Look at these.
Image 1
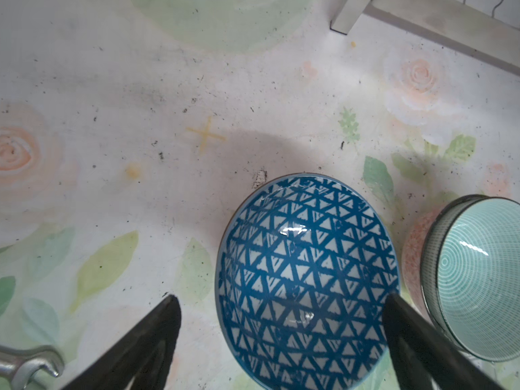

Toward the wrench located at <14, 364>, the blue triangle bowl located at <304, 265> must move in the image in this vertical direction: down.
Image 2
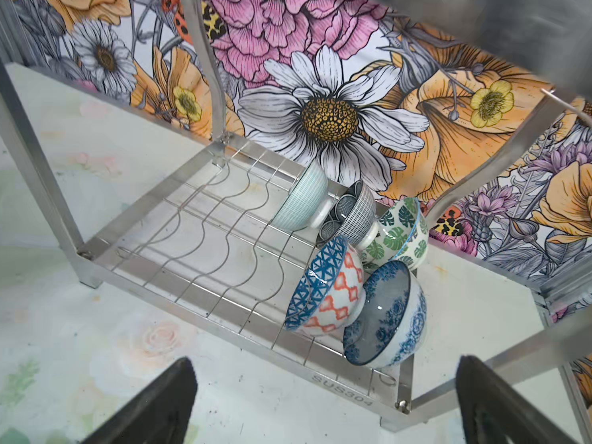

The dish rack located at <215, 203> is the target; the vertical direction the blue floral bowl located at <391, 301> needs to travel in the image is up.
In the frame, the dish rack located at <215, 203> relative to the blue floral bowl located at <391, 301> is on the left.
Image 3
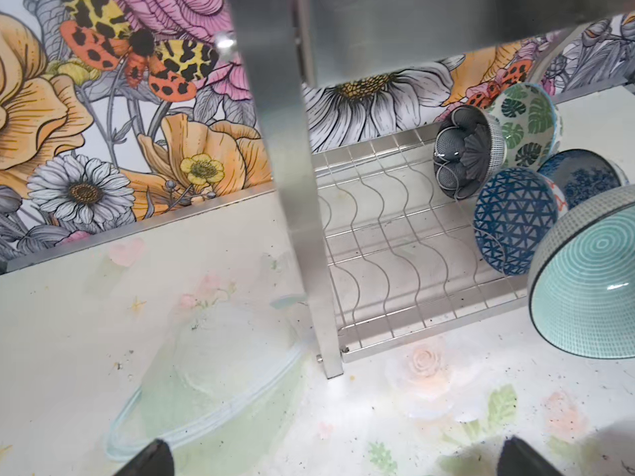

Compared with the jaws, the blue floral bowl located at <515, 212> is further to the right in the image.
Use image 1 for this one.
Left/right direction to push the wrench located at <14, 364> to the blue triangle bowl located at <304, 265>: right.
